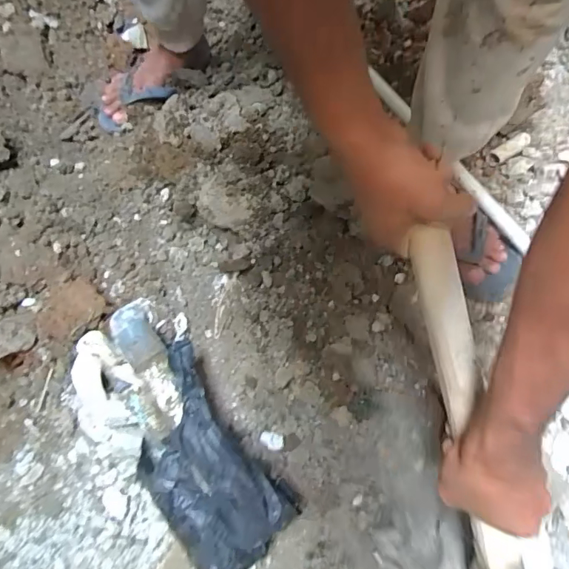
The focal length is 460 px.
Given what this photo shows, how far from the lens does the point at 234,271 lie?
0.769m

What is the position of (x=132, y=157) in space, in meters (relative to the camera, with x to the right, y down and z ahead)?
(-0.271, -0.226, 0.802)

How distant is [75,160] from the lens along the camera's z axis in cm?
78.2

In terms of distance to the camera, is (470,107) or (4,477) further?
(4,477)

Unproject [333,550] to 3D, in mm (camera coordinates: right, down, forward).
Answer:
(64, 352, 613)

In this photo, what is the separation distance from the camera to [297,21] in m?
0.299

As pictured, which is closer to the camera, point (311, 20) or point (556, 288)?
point (556, 288)

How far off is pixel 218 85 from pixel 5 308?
0.549m

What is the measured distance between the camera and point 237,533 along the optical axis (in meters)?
0.529

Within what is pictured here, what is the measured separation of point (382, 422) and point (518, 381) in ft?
1.368

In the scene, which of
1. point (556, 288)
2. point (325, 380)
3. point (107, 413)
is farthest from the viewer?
point (325, 380)

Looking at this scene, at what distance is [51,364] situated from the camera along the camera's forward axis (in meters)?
0.701

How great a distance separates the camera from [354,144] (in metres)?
0.330

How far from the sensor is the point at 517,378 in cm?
30.5

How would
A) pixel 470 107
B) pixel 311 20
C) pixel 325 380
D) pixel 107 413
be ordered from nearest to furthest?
pixel 311 20 < pixel 470 107 < pixel 107 413 < pixel 325 380

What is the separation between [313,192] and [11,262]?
0.483 meters

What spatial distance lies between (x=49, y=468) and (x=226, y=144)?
58.1cm

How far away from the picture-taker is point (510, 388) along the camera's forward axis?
314 millimetres

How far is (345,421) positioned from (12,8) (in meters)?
0.991

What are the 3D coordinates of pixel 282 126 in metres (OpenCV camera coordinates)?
(-0.004, -0.274, 0.791)

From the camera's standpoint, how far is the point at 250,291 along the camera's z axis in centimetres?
76.3

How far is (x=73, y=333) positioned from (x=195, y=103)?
1.455ft

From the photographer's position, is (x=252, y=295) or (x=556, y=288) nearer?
(x=556, y=288)
